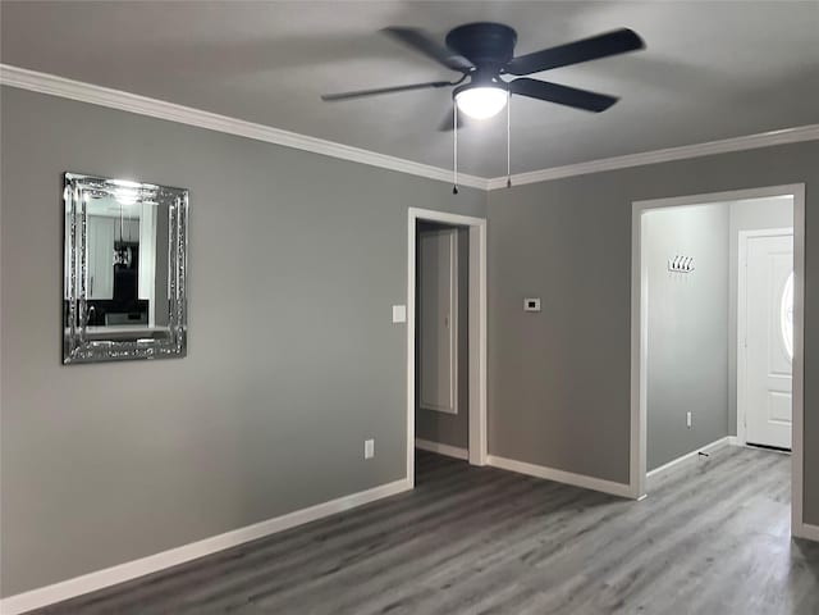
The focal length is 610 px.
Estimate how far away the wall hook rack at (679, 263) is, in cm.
516.4
